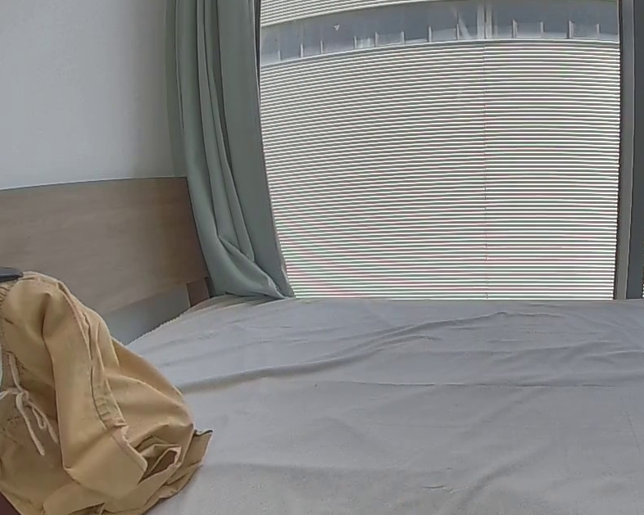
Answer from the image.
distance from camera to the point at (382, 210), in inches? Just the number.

62.3

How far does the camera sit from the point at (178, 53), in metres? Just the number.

1.627

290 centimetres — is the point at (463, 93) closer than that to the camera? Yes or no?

yes

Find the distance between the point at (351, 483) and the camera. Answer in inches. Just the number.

20.6

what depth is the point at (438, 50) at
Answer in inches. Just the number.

56.9

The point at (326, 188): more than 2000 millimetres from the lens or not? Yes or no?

no

